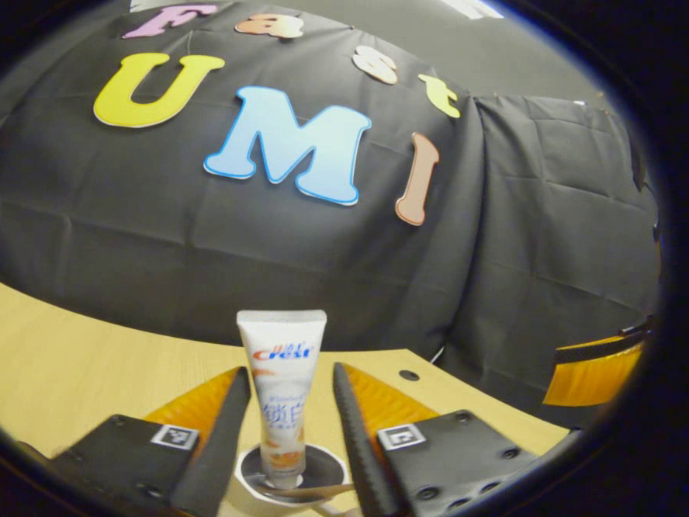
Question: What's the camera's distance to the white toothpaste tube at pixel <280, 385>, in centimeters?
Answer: About 9.9 cm.

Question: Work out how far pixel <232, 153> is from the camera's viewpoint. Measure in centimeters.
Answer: Estimated at 55.7 cm.

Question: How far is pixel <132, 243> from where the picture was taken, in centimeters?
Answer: Maybe 44.3 cm.

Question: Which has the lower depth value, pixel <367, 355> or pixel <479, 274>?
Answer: That would be pixel <367, 355>.

